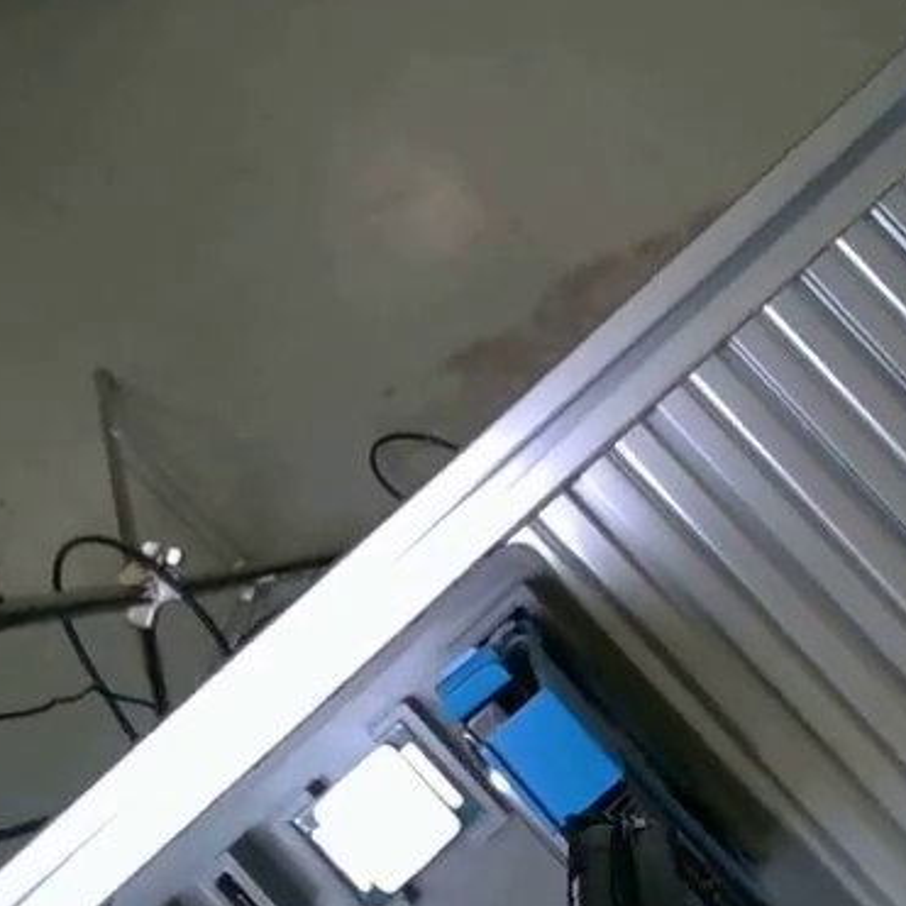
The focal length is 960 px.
Sweeping your eyes left to right across the picture, which one do you see second, the chip at column 382, row 824 or the disk?
a) the chip
b) the disk
-> b
In Hebrew reading order, which of the disk or the chip at column 382, row 824 would be read last?
a) the disk
b) the chip
-> b
